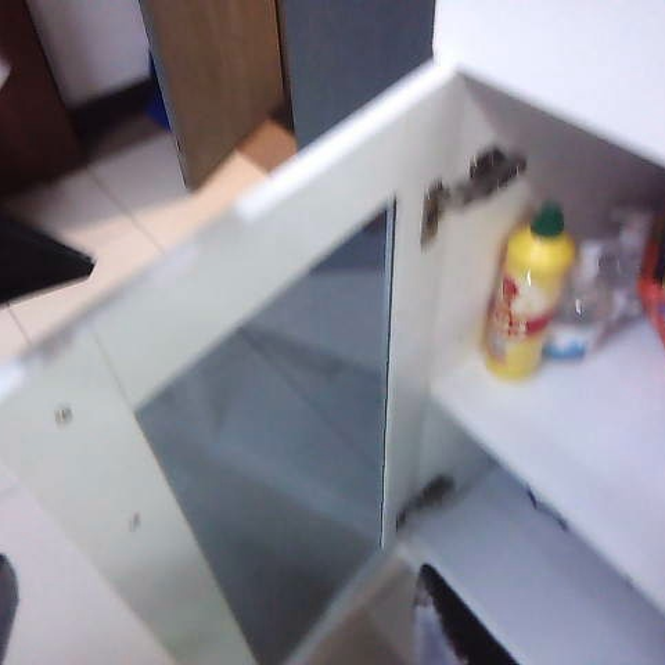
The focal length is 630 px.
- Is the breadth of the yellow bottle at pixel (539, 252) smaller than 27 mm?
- Nope
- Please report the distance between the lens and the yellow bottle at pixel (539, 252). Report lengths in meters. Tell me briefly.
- The distance between the lens and the yellow bottle at pixel (539, 252) is 0.591 m.
